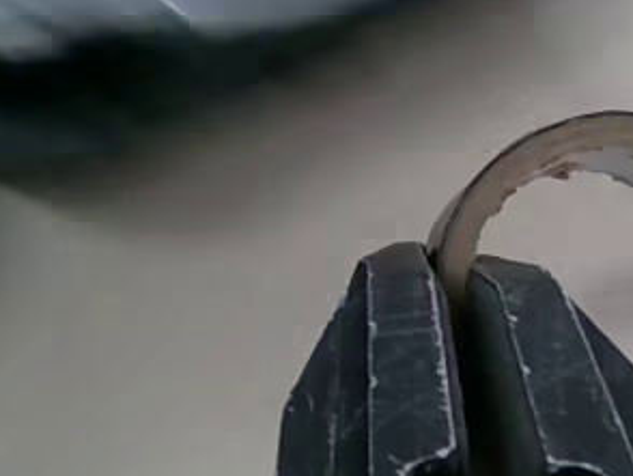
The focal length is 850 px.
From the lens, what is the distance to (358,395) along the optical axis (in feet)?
0.231

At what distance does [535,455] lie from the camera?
0.062 meters

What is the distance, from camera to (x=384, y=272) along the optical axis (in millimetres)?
92

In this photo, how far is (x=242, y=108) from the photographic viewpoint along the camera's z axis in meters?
0.165
